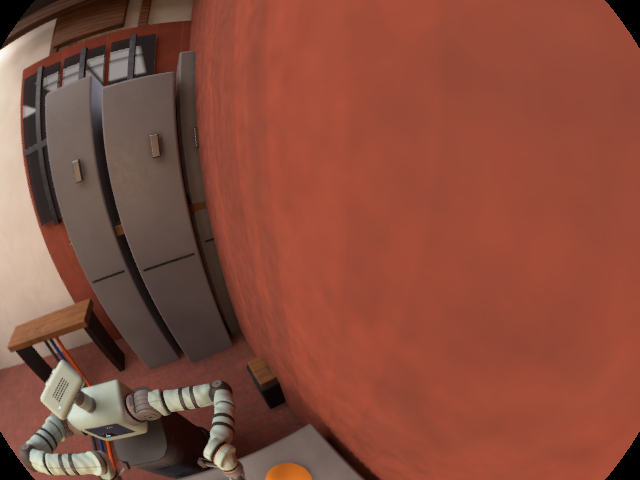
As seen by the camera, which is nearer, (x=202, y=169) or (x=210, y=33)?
(x=210, y=33)

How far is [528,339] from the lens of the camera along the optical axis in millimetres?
127

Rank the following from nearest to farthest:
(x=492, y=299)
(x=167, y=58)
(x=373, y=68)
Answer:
1. (x=492, y=299)
2. (x=373, y=68)
3. (x=167, y=58)

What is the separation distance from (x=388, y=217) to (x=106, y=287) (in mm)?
1967

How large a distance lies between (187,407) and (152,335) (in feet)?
4.764

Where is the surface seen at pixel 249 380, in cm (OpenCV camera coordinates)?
(-63.2, 125.9, 167.4)

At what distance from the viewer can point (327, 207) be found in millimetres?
328

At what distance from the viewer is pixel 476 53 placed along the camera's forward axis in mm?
102

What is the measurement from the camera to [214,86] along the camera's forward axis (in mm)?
699

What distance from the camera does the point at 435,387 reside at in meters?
0.234

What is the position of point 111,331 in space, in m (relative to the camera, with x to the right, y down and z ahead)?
(-2.480, 1.088, 1.689)

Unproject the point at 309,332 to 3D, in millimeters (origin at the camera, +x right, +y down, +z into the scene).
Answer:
(-27, 234, 535)

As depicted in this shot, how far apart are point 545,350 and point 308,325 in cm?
48.8

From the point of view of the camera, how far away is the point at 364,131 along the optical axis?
0.752 ft

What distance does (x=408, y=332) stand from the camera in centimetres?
25.9

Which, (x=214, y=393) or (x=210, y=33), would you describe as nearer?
(x=214, y=393)

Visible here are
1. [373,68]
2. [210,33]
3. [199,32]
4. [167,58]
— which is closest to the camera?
[373,68]

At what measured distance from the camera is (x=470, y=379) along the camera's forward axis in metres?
0.186

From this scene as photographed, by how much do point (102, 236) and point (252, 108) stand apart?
1500mm

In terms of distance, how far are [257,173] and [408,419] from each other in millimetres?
624

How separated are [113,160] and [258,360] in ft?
5.438

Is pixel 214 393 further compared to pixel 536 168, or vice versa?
pixel 214 393

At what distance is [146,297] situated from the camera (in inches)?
58.28
